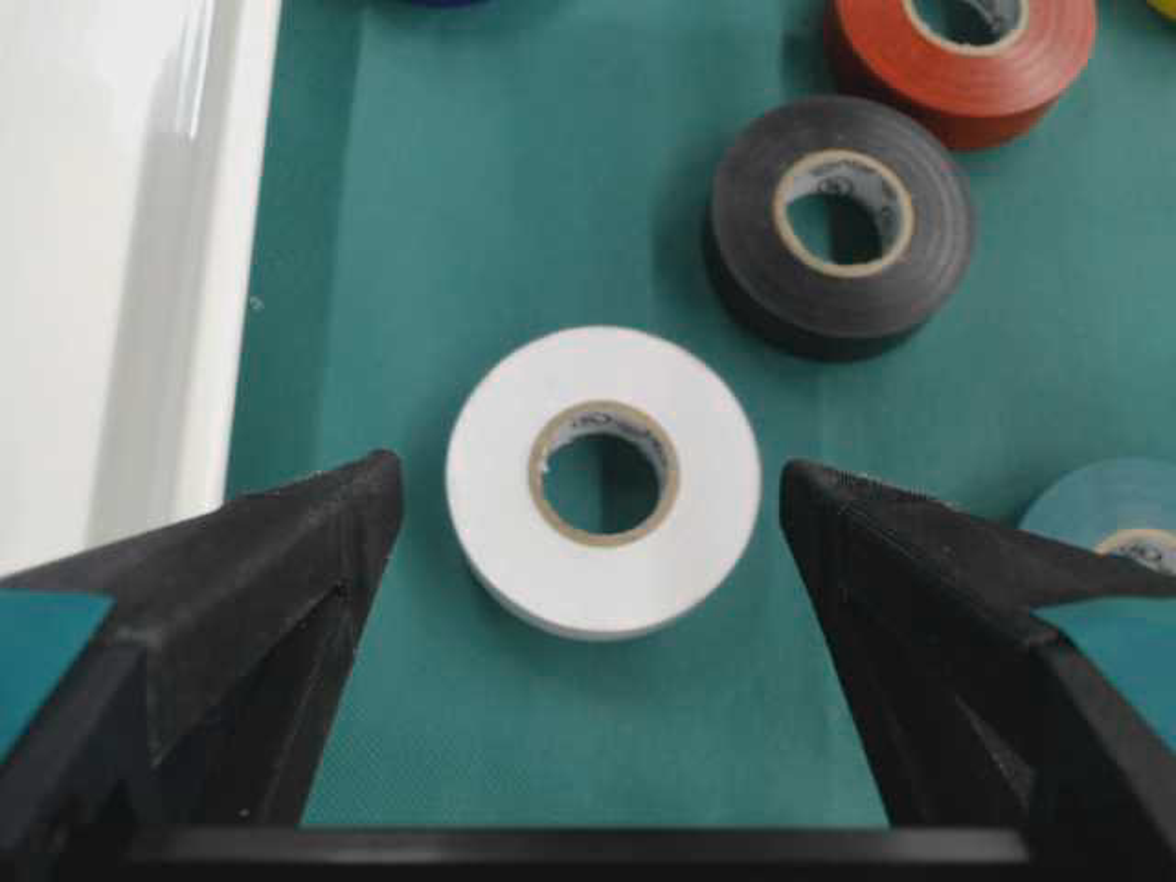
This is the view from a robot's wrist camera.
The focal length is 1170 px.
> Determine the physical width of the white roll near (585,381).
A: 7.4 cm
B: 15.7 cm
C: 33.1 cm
A
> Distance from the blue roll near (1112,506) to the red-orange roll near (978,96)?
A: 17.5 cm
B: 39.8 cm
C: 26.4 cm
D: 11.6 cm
D
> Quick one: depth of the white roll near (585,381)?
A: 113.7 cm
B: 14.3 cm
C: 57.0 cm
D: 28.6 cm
D
